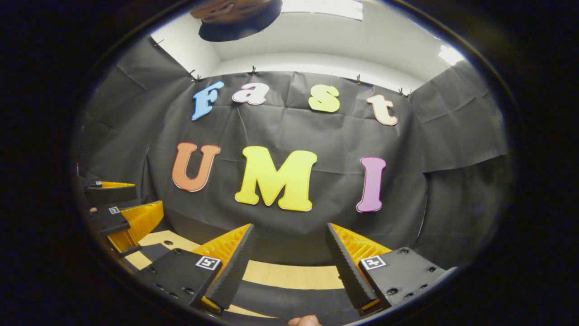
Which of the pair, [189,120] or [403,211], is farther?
[189,120]

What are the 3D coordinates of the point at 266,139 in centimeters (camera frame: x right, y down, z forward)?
(-13.8, -18.2, 83.4)

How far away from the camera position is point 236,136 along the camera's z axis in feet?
2.798

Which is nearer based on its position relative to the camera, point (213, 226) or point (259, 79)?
point (213, 226)

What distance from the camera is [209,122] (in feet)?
2.936

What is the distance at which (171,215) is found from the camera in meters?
0.691

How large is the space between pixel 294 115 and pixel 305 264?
1.041m

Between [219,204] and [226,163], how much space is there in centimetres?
26.6

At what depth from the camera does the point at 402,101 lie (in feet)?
2.908

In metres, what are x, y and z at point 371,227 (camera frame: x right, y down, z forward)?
(0.456, 0.384, 0.671)

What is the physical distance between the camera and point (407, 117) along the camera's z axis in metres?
0.839

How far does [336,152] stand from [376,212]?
1.493 feet

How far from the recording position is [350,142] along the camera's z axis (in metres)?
0.833

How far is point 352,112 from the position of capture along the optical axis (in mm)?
895

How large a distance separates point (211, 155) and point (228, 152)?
0.115m

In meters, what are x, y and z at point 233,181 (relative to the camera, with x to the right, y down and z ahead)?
(-0.307, 0.090, 0.757)

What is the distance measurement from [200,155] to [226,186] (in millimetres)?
321

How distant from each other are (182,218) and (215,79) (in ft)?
4.481

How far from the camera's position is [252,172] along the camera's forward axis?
772 millimetres

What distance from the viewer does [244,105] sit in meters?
0.912
